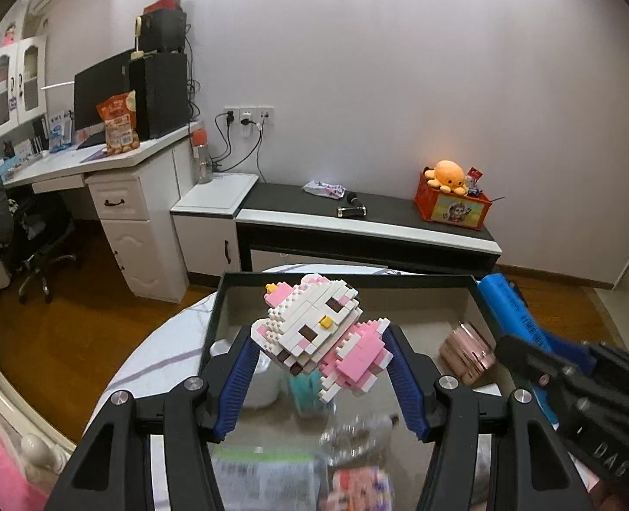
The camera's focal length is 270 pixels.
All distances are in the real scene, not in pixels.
The point at (279, 333) and the point at (516, 131) are 153.4 cm apart.
The point at (416, 162) and the point at (244, 100) are 87.0 cm apart.
The point at (501, 176) and the point at (502, 212) are 22.9 cm apart.
The point at (416, 162) sits 118.3 cm from the camera.
The range from the camera to the point at (279, 333) is 9.7 cm.
The camera sees the point at (244, 100) at a depth of 106.2 cm.
